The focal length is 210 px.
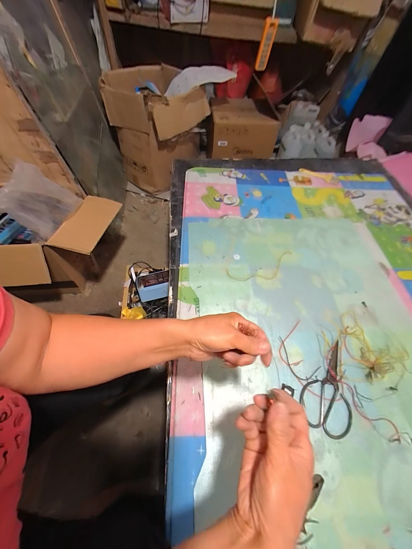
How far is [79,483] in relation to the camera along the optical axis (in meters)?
0.546

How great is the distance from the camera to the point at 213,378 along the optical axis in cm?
45.7

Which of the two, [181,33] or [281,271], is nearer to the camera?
[281,271]

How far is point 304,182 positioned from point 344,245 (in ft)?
1.179

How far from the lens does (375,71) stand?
3.561 ft

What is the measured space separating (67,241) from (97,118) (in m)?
0.768

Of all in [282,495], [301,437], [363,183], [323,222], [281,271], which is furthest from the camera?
[363,183]

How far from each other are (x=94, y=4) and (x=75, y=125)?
54.2cm

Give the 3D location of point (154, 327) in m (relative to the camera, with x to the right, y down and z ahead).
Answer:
(-0.071, 0.072, 0.287)

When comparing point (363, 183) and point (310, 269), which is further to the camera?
point (363, 183)

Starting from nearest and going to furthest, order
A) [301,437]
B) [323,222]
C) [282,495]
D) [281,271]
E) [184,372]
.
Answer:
[282,495] → [301,437] → [184,372] → [281,271] → [323,222]

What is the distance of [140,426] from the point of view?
64.1cm

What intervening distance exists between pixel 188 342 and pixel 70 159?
0.843 meters

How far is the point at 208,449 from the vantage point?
389mm

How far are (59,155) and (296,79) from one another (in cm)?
143.6

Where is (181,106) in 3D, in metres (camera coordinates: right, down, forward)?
(-0.106, -0.717, 0.893)

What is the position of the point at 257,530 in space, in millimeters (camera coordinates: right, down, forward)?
(47, 232, 190)

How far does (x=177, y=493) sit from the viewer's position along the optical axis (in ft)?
1.169

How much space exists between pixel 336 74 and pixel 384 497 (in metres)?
1.793

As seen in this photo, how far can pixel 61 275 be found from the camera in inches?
28.50

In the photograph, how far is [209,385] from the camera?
0.449 m

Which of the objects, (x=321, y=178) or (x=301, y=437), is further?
(x=321, y=178)

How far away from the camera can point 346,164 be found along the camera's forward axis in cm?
97.8
